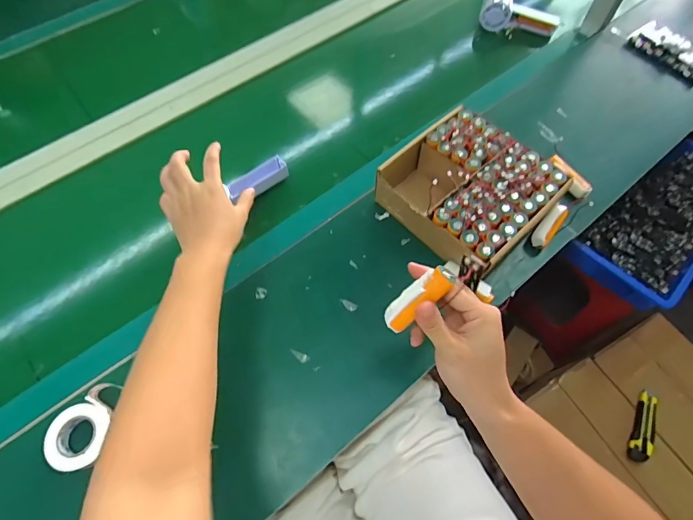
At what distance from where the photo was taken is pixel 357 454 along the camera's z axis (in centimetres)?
55.2

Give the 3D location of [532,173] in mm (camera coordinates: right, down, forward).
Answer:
(248, -117, 530)

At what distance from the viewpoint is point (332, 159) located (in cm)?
65.4

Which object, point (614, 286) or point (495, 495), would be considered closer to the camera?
point (495, 495)

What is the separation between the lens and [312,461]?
17.83 inches

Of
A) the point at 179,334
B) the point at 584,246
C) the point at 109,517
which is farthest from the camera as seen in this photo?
the point at 584,246

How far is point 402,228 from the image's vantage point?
22.91 inches

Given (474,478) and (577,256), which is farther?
(577,256)

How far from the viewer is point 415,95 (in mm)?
978

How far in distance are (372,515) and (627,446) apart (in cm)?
59.7

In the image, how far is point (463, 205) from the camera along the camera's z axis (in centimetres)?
50.1

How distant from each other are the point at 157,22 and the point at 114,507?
3.786 ft

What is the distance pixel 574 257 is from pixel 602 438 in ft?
1.25

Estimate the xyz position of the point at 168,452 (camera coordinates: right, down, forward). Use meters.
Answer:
(-0.131, 0.141, 0.294)

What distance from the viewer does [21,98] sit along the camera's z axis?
1137 mm

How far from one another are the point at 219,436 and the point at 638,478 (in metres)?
0.85

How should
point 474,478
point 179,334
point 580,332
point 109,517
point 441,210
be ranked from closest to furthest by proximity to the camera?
1. point 109,517
2. point 179,334
3. point 441,210
4. point 474,478
5. point 580,332

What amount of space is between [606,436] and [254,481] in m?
0.78

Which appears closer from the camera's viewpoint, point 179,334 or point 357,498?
point 179,334

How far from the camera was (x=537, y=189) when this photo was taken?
1.726 ft

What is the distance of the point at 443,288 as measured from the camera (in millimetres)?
337

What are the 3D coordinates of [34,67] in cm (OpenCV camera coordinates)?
(-88.7, -54.8, 108.9)

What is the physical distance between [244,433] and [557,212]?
50.6 cm
